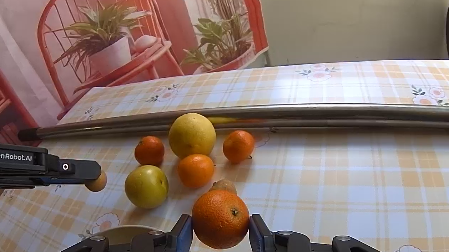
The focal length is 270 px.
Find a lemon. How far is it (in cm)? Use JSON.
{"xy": [192, 133], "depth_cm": 28.8}
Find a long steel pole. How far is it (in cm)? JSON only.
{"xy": [273, 116], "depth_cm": 30.7}
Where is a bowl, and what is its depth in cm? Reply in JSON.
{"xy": [119, 235], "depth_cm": 24.3}
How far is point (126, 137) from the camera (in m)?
0.413
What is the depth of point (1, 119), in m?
0.573
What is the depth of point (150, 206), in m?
0.269
